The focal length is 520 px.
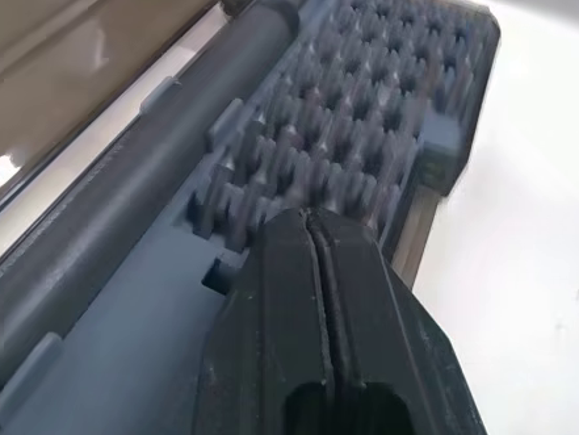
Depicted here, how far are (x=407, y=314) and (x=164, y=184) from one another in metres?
0.062

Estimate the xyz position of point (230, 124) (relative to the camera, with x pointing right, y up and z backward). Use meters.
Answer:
(-0.014, 0.022, -0.122)

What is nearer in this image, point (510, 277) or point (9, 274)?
point (9, 274)

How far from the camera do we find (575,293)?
134 millimetres

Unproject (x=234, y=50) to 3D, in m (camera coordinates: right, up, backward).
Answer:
(-0.015, 0.045, -0.136)

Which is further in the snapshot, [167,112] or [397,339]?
[167,112]

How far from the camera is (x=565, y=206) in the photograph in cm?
15.0

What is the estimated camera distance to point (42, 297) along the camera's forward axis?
0.090 m

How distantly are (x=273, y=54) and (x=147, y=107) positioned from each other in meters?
0.039

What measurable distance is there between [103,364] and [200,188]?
0.133 feet

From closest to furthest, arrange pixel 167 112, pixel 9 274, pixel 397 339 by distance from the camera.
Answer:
pixel 397 339
pixel 9 274
pixel 167 112

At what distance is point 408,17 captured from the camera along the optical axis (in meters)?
0.156

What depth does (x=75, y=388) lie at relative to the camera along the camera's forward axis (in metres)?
0.086

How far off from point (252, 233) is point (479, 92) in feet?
0.261

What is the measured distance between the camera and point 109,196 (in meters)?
0.104

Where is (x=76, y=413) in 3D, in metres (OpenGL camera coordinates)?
(-0.035, -0.032, -0.084)

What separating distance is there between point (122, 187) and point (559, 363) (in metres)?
0.105

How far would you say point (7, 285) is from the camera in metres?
0.090

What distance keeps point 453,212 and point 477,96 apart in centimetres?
3.2

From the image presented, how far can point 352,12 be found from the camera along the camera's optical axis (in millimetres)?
152

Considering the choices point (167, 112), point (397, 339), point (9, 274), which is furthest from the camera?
point (167, 112)

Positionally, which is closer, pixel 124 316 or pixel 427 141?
pixel 124 316

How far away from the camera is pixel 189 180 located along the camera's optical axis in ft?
0.373
